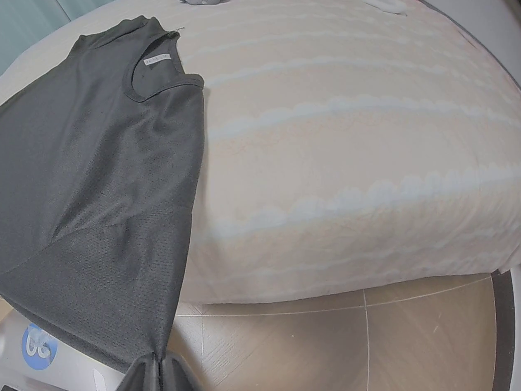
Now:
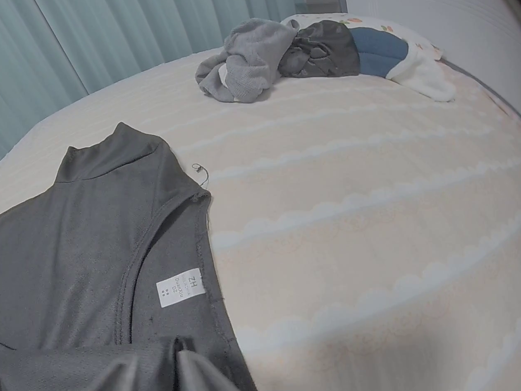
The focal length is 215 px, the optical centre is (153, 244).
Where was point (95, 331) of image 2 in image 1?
[101, 107]
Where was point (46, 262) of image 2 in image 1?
[61, 100]
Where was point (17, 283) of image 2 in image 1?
[38, 119]
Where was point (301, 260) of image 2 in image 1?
[227, 57]
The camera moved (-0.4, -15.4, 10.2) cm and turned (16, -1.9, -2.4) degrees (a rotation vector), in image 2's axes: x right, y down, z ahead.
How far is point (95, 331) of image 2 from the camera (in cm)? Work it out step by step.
Match in image 1: (101, 107)
Lens distortion: too large to triangulate
Estimated depth ≈ 14.7 cm
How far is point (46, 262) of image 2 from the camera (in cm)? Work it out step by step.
Match in image 1: (61, 100)
Lens distortion: too large to triangulate
Estimated depth ≈ 21.5 cm
